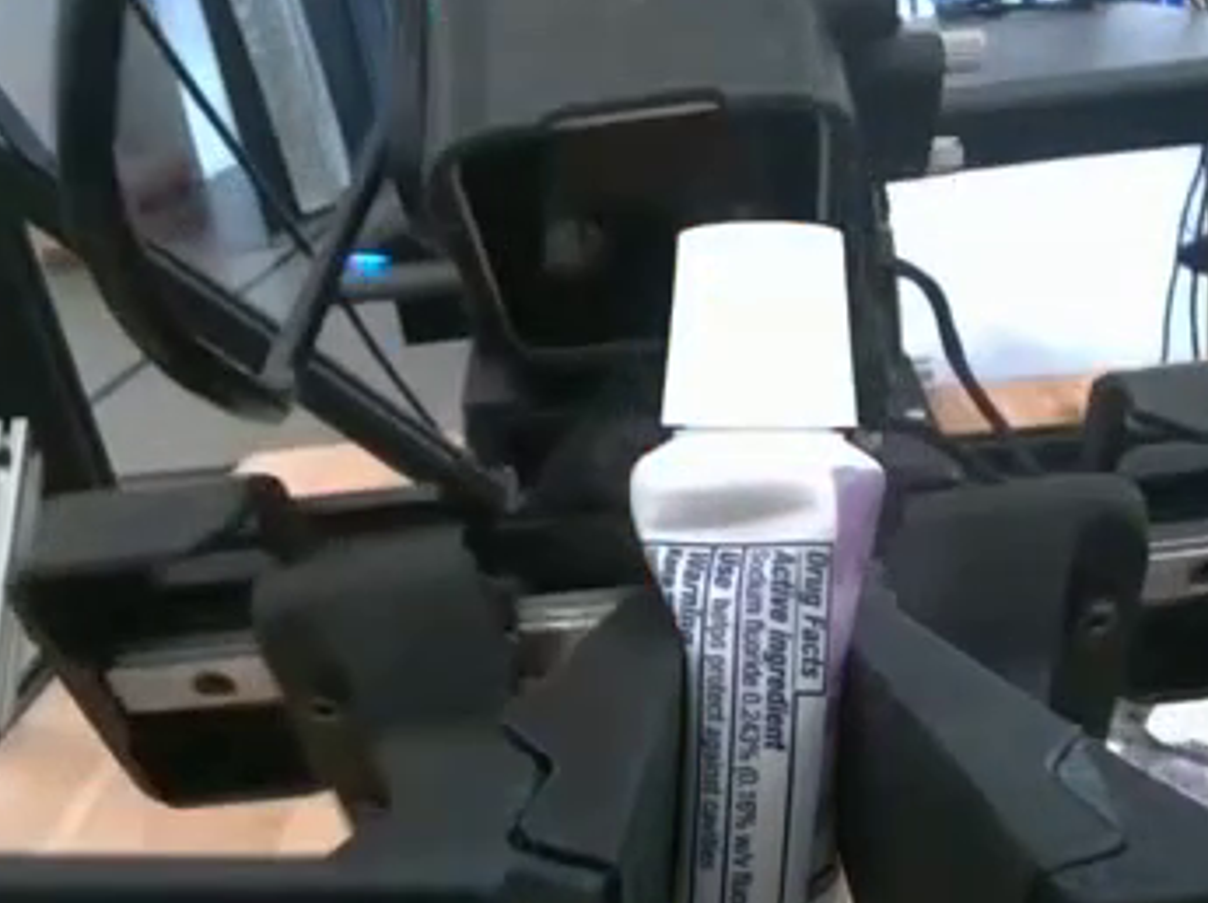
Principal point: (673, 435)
The camera defines the axes x right, y down, z forward. What's the position of the small white tube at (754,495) relative to it in cm?
(0.7, 0.4, 8.8)
